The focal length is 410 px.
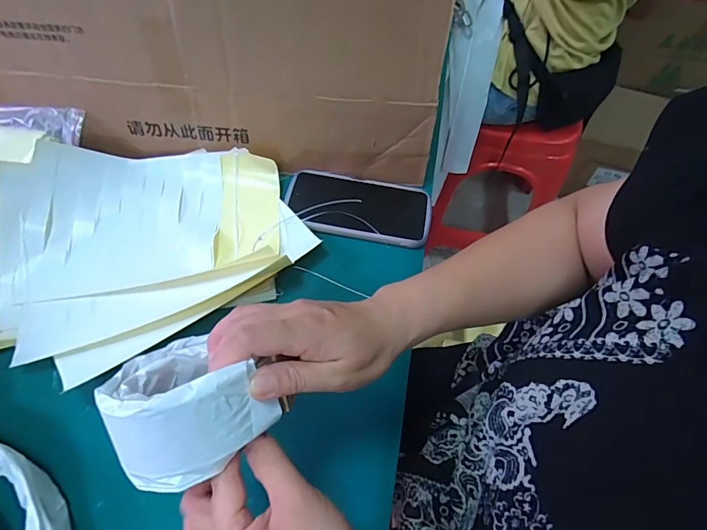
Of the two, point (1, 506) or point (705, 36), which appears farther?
point (705, 36)

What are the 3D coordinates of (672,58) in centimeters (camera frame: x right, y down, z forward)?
(82.4, -53.5, 107.9)

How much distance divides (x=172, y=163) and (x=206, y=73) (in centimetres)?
12.0

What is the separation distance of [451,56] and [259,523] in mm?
889

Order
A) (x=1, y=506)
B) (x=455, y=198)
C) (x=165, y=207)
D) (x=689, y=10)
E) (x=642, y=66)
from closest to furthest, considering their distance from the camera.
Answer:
(x=1, y=506)
(x=165, y=207)
(x=689, y=10)
(x=642, y=66)
(x=455, y=198)

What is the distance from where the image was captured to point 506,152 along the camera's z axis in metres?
0.975

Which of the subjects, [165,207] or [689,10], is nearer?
[165,207]

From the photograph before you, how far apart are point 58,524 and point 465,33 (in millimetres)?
960

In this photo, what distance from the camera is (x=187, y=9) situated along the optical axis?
40.4 centimetres

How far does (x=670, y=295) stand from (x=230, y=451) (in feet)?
0.785

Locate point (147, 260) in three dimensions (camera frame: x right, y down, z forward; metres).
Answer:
(-0.226, -0.005, 0.452)

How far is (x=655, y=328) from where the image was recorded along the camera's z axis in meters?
0.198

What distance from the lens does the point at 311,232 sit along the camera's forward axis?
18.51 inches

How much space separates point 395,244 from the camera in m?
0.479

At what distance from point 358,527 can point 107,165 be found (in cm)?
47.8

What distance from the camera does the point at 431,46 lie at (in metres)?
0.416

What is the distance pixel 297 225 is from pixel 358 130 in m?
0.132

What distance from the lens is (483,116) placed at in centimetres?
90.0

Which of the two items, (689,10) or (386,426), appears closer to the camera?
(386,426)

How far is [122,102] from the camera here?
1.568 ft

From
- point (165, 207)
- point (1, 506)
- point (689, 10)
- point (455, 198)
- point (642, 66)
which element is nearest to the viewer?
point (1, 506)

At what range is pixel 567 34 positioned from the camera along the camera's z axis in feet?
2.479

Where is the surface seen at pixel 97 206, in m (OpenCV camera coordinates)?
(-0.297, -0.068, 0.477)
